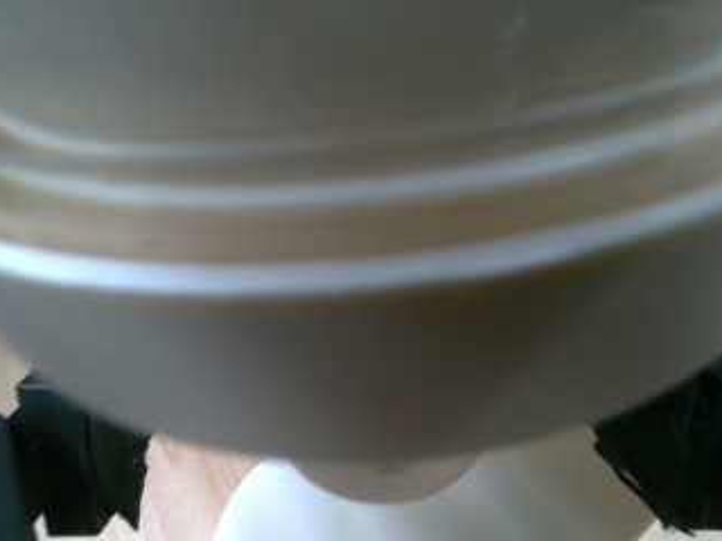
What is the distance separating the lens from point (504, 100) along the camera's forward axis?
0.591 ft

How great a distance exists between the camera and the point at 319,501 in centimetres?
18.8

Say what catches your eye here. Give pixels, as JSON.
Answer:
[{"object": "white collar", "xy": [330, 339]}]

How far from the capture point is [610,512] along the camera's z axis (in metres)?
0.19

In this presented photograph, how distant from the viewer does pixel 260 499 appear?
189 millimetres

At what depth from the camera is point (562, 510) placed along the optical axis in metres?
0.19

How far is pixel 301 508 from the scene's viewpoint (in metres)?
0.19
